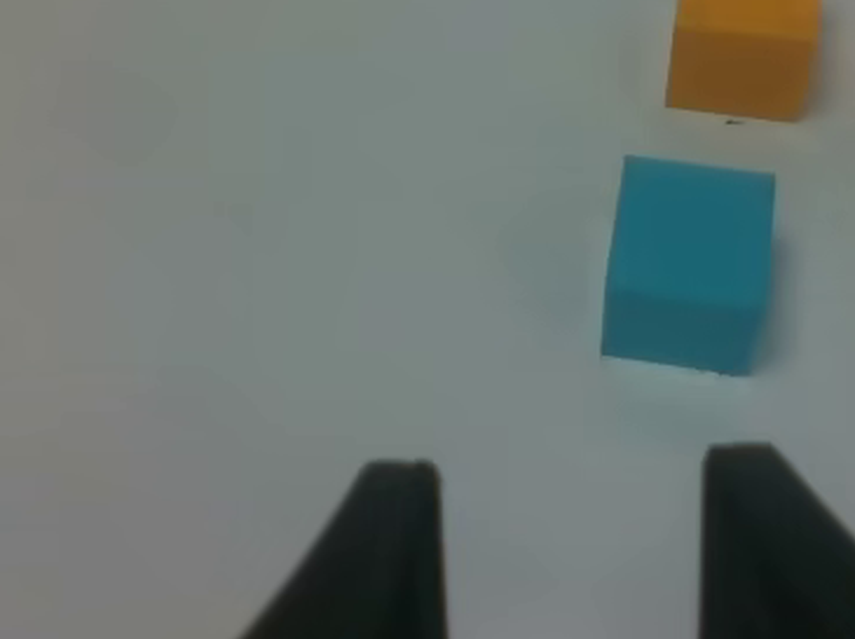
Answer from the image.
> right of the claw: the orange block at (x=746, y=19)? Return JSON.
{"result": true}
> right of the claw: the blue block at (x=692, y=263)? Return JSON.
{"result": true}
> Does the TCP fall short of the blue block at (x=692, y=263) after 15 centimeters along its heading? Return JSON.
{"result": true}
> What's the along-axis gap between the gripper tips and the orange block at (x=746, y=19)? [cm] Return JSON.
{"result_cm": 29.0}
